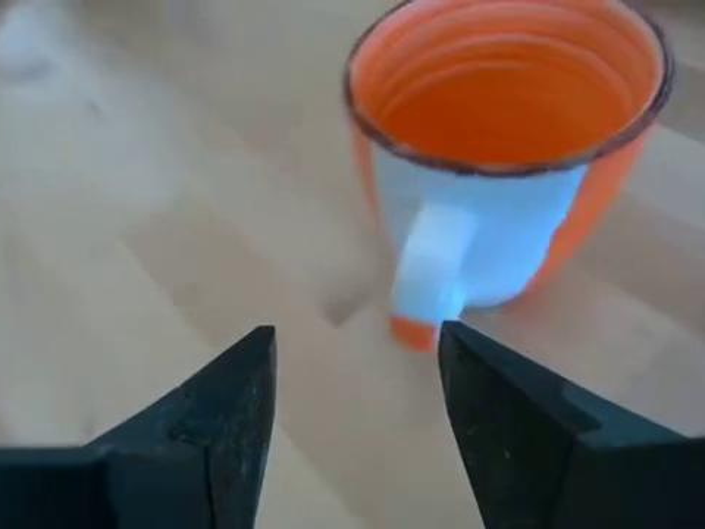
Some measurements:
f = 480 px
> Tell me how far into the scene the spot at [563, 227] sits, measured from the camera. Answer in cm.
Depth: 14.4 centimetres.
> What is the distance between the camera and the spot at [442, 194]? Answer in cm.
It's 13.0 centimetres away.
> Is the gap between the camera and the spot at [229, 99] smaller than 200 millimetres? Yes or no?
No
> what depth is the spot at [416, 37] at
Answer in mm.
The camera is 163 millimetres from the spot at [416, 37].
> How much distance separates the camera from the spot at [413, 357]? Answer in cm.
20.7 centimetres.
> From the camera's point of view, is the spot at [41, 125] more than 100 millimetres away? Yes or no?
Yes
